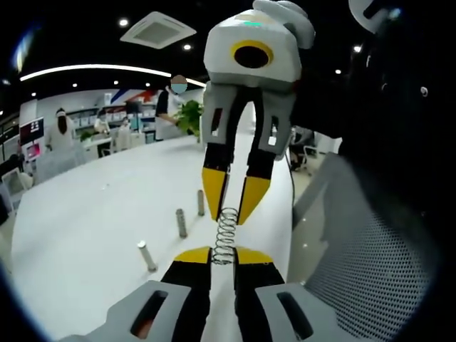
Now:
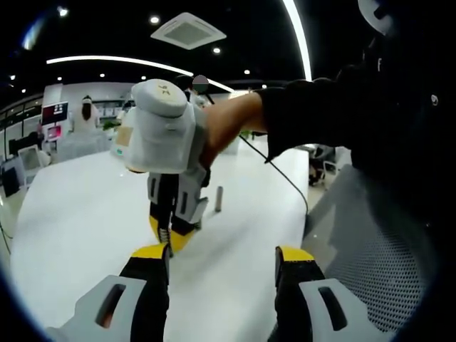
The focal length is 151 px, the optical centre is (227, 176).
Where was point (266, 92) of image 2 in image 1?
moved
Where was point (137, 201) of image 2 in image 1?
[118, 215]
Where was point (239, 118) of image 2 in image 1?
moved
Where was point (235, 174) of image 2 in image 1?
hidden
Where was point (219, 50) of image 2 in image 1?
[189, 47]
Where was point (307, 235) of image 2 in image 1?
[297, 227]
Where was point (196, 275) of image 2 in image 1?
hidden
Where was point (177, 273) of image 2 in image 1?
hidden
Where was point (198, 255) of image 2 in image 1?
hidden
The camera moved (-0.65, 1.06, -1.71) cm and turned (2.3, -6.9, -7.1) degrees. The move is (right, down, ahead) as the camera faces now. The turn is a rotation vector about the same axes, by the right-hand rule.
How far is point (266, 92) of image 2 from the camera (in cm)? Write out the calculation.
Same point in image 1: it moved, so can't triangulate
Depth ≈ 18.0 cm
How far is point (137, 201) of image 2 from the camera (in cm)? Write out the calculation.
Same point in image 1: (118, 215)
Lens distortion: too large to triangulate
Depth ≈ 32.4 cm
